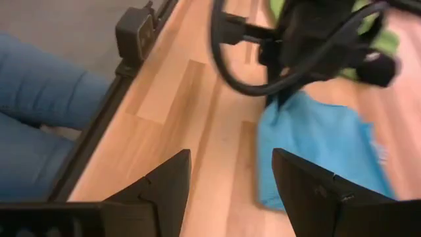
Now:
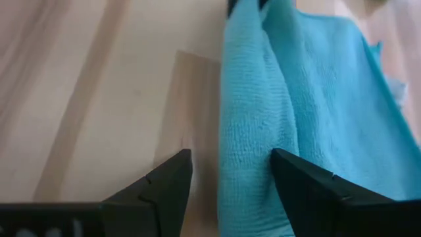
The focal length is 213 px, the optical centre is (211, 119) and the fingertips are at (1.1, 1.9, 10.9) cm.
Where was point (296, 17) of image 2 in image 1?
[309, 106]
